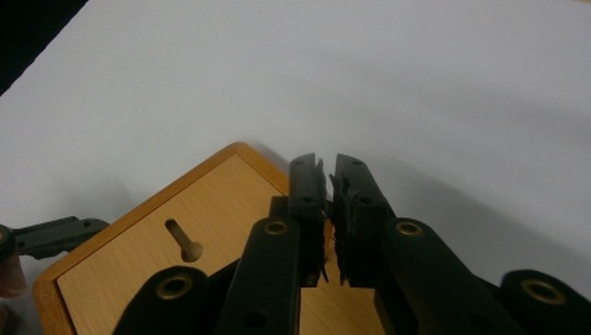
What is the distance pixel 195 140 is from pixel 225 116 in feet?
0.089

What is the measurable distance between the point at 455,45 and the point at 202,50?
190mm

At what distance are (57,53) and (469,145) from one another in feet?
1.374

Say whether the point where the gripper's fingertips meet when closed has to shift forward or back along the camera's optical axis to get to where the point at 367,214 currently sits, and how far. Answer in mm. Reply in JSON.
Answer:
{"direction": "back", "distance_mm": 37}

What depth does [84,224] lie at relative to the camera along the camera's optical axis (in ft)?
0.506

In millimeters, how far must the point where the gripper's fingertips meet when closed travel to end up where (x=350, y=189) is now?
30

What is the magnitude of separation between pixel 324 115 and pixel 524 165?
0.351ft

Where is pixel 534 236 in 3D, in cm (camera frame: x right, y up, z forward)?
(10.4, -3.0, 13.1)

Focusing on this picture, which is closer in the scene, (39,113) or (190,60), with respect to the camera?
(190,60)

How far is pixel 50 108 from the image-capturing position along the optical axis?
301 millimetres

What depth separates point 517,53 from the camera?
0.535 ft

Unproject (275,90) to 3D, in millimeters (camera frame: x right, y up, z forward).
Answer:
(-14, 54, 211)

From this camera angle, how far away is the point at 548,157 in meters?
0.140

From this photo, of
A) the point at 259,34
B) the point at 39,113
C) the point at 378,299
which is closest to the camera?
the point at 378,299

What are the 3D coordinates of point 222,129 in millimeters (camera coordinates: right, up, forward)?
(-51, 27, 213)

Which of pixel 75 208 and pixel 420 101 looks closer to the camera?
pixel 420 101

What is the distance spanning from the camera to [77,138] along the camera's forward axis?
26.6 cm

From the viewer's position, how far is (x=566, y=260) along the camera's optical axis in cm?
12.4

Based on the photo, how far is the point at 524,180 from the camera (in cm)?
14.0

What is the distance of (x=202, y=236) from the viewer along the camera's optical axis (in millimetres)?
146

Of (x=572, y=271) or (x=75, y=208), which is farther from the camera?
(x=75, y=208)

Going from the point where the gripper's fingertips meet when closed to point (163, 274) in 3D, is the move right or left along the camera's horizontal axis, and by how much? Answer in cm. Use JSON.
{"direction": "left", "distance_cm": 3.5}

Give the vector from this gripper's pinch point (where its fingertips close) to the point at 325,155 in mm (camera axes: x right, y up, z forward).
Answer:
(9, 13, 66)

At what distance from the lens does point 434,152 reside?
0.519 feet

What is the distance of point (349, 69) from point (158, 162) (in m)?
0.151

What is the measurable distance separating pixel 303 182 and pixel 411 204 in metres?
0.087

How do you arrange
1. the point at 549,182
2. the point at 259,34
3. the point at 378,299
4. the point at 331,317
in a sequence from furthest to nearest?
the point at 259,34
the point at 549,182
the point at 331,317
the point at 378,299
